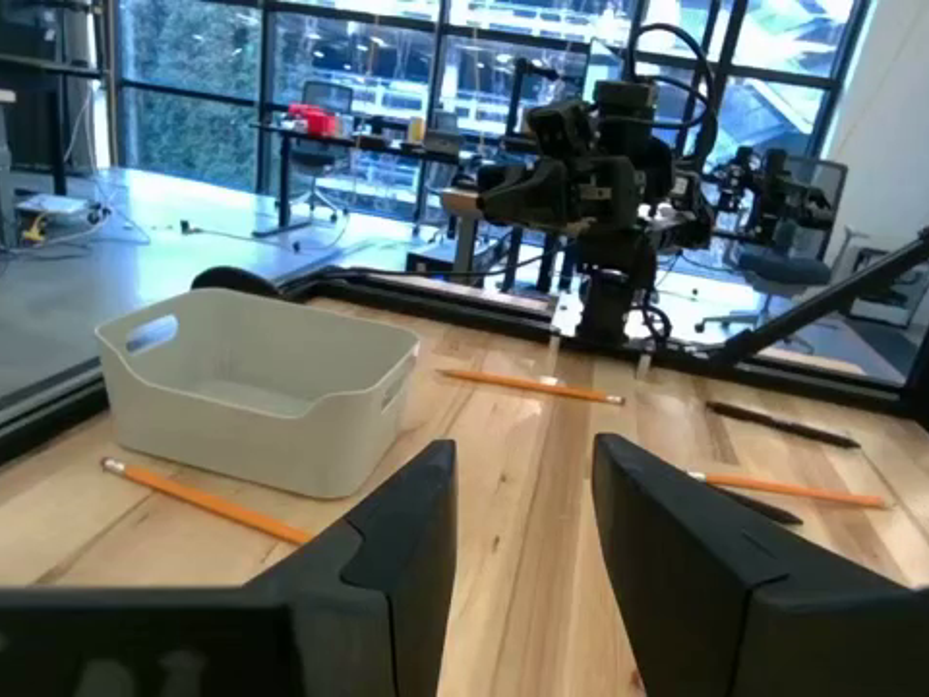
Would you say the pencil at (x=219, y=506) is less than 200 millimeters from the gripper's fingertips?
No
